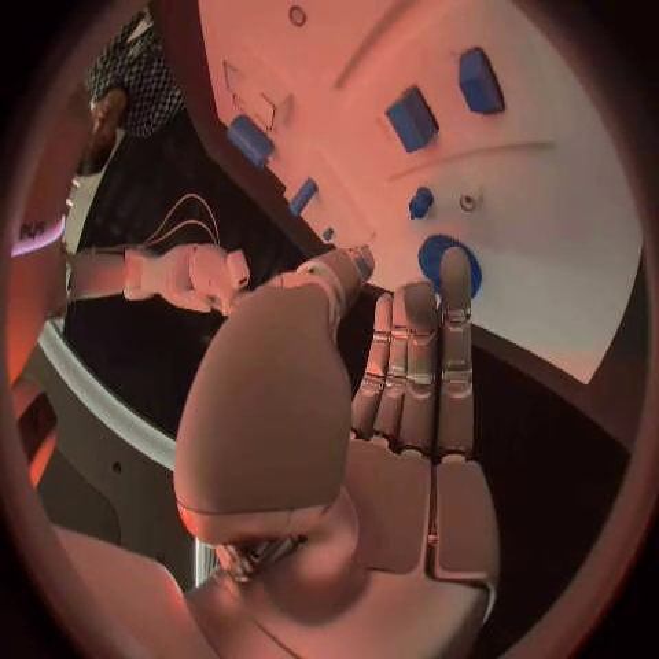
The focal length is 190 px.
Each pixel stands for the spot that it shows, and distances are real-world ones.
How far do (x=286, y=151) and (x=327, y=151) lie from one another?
8.1 centimetres

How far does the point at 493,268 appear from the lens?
0.109 metres

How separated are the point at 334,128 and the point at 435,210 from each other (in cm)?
9.6

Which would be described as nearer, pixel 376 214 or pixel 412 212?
pixel 412 212

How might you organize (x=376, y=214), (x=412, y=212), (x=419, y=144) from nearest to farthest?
1. (x=419, y=144)
2. (x=412, y=212)
3. (x=376, y=214)

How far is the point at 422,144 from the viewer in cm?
6.5

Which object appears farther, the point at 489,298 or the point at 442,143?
the point at 489,298

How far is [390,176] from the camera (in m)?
0.124

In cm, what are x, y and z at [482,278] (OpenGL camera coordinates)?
(12.9, 3.5, -12.7)

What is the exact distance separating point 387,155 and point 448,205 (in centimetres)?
5.1

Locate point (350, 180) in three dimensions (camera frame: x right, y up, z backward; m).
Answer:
(0.018, 0.117, -0.161)

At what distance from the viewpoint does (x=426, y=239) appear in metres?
0.147

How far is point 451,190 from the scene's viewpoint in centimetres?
9.4

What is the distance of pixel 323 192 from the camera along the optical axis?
0.213 metres

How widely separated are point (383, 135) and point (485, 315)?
16.6cm

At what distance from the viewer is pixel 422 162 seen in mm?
93

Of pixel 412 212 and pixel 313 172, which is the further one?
pixel 313 172

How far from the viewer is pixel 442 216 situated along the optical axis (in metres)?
0.116

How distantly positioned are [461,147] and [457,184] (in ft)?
0.091

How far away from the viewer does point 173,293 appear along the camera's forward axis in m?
0.306

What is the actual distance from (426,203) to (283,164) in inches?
8.33

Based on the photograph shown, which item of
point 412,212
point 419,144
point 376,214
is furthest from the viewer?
point 376,214

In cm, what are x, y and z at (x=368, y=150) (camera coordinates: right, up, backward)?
(2.8, 10.9, -11.6)
